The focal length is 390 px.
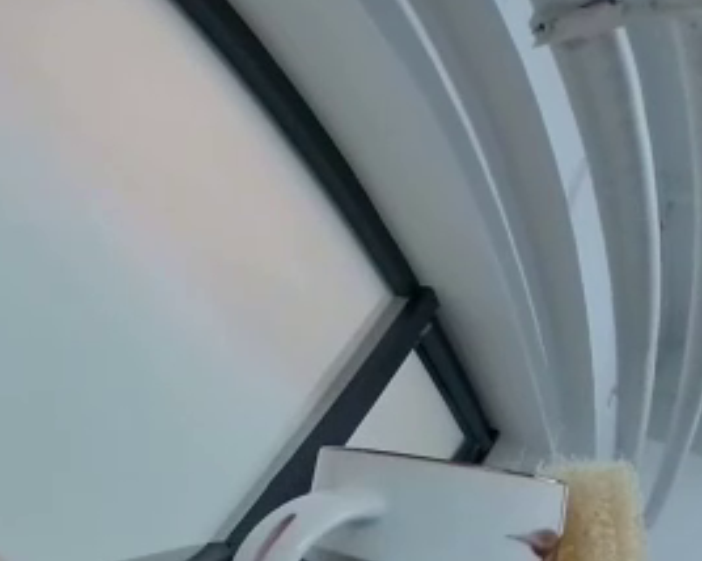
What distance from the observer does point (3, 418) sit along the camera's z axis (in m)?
0.540

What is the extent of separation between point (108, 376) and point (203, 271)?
1.026ft

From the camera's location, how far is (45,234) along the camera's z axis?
60.9 centimetres

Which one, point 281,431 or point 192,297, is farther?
point 281,431

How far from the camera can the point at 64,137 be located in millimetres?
627

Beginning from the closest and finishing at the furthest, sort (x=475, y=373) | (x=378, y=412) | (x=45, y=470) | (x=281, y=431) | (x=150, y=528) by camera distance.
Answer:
(x=45, y=470)
(x=150, y=528)
(x=281, y=431)
(x=378, y=412)
(x=475, y=373)

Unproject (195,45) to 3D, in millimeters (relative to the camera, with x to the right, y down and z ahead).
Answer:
(-318, -546, 810)

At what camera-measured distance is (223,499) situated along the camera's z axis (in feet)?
2.952

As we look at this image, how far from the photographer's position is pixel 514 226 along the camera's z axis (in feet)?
3.642

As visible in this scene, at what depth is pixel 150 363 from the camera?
760mm

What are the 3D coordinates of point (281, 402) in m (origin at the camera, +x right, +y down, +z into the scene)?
(-0.177, 0.325, 1.014)

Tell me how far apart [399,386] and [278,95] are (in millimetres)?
921

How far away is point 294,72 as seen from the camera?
88.9 centimetres

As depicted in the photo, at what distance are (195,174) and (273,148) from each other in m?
0.223

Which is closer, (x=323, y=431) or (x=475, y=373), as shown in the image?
(x=323, y=431)

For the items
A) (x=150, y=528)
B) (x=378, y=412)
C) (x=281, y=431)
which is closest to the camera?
(x=150, y=528)

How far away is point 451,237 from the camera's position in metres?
1.051

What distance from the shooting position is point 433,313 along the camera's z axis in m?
1.274

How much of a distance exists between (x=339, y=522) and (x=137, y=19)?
38.97 inches

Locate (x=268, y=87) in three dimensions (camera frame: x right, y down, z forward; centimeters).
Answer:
(-17.0, -45.0, 88.4)

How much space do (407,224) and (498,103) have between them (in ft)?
1.222

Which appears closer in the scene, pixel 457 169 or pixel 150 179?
pixel 150 179

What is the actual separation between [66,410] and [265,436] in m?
0.525
